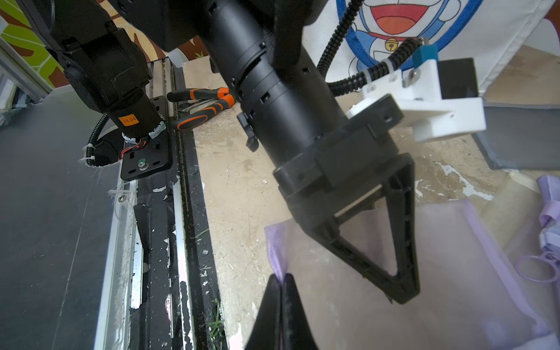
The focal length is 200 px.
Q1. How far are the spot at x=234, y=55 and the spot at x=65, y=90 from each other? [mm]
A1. Roughly 624 millimetres.

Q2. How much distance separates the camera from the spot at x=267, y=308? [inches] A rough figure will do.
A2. Roughly 3 inches.

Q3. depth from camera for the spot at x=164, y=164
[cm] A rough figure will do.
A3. Roughly 30 centimetres.

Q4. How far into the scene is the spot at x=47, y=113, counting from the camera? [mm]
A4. Roughly 419 millimetres.

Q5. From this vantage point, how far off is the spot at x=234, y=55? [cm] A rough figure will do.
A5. Roughly 11 centimetres.

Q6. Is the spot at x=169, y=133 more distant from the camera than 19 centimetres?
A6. Yes.

